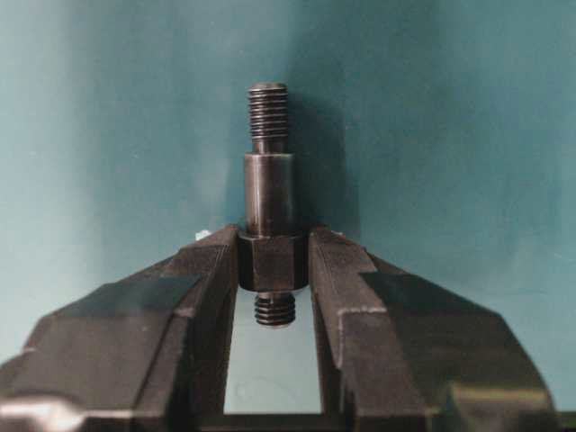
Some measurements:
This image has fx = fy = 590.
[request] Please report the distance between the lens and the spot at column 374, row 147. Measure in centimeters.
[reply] Around 16 centimeters
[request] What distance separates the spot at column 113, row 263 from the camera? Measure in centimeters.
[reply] Around 17 centimeters
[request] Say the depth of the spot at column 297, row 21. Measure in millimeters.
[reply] Around 155 millimeters
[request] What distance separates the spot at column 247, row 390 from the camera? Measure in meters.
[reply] Around 0.18 meters
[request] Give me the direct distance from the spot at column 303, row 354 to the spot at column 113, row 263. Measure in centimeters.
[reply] Around 6 centimeters
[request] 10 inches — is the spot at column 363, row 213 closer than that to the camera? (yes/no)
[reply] Yes
